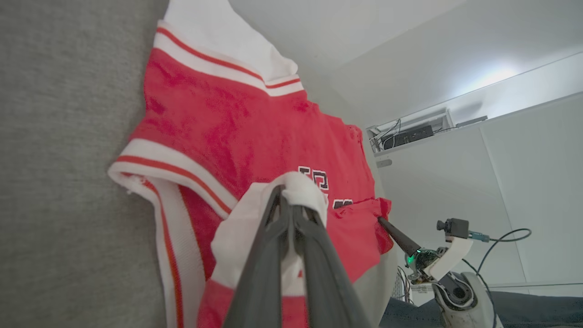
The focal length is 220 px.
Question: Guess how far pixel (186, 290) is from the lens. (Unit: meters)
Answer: I'd estimate 0.123 m.

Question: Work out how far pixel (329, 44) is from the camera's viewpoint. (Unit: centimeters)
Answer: Estimated at 55.0 cm.

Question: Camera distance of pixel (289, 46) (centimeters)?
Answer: Around 53.0 cm.

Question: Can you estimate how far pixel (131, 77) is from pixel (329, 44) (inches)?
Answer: I'd say 20.0 in.

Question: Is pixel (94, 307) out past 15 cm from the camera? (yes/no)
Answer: no

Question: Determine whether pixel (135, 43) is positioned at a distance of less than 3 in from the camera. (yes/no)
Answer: no

